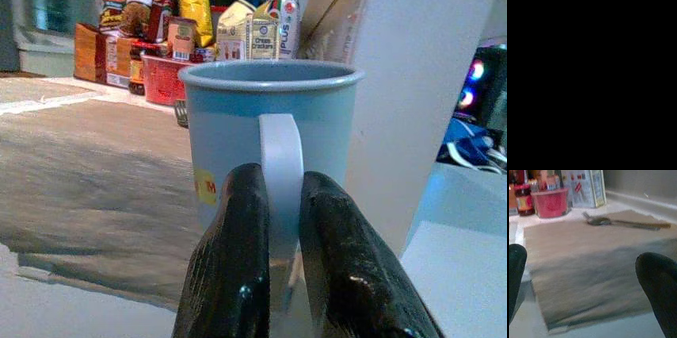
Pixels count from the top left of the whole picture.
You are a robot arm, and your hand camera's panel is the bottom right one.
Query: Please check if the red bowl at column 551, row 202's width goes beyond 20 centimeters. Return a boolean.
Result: false
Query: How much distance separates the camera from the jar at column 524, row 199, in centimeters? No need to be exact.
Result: 63 centimeters
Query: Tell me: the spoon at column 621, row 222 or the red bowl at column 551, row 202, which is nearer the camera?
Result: the spoon
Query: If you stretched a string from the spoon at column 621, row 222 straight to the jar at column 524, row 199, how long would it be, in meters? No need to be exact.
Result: 0.36 meters
